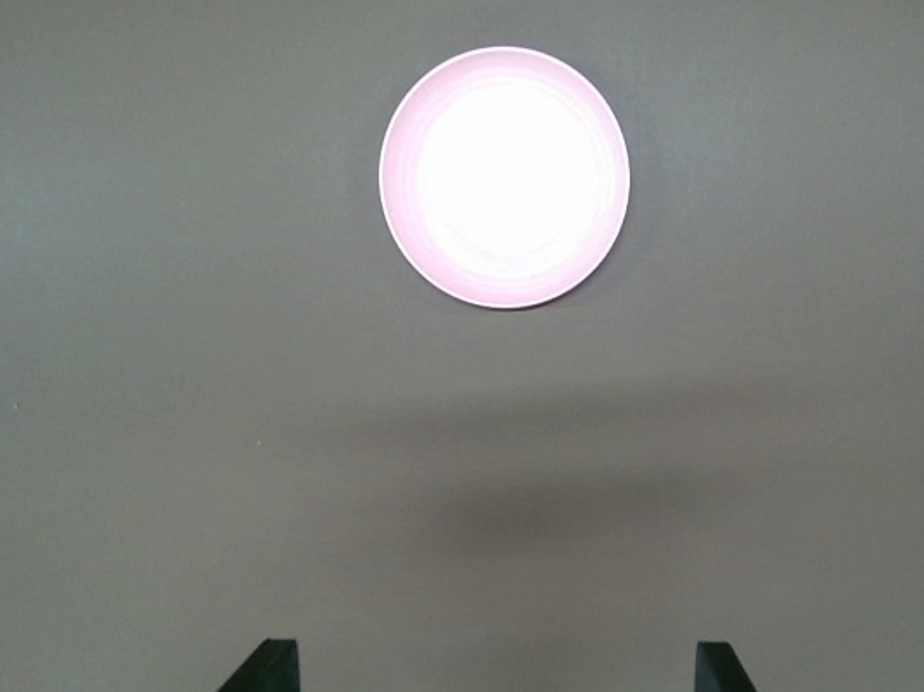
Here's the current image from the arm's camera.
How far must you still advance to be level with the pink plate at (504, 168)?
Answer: 39.2 cm.
